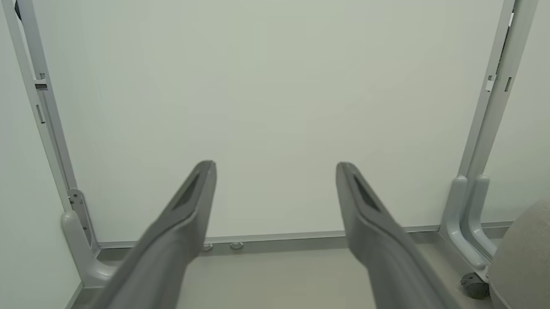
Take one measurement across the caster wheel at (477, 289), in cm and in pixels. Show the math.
Real size ≈ 6.8 cm
Edge pixels: (463, 277), (486, 297)
Size in the image = √((486 − 463)² + (297 − 277)²) = 30 px
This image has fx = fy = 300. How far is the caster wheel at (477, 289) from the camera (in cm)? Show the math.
Distance = focal length × real size / size in the image = 300 × 6.8 / 30 = 68.0 cm
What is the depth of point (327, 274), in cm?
77.1
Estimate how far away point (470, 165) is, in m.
0.770
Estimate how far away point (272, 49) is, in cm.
60.3
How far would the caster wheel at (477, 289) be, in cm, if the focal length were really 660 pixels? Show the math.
Distance = focal length × real size / size in the image = 660 × 6.8 / 30 = 149.6 cm
